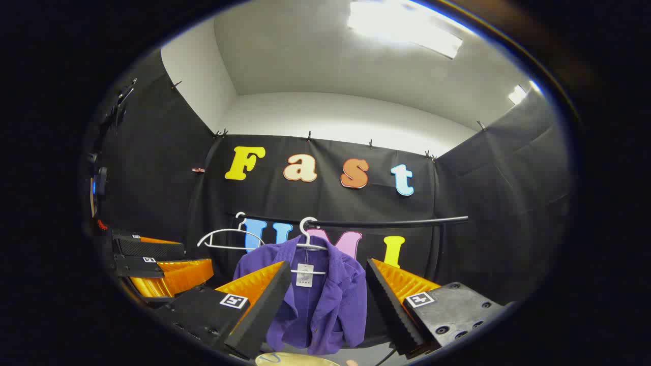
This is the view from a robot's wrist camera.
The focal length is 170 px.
So how far away from us is point x=395, y=151 in this picture? Spell it out.
Four feet.
For the log: distance between point x=386, y=118 and point x=395, y=151? Spell it out.
Four feet.
How far away does point x=433, y=161 sit from the point where this was shot? Spell it out.
Four feet.
From the camera's point of view, is point x=244, y=89 or point x=363, y=158 farther away?
Point x=244, y=89.
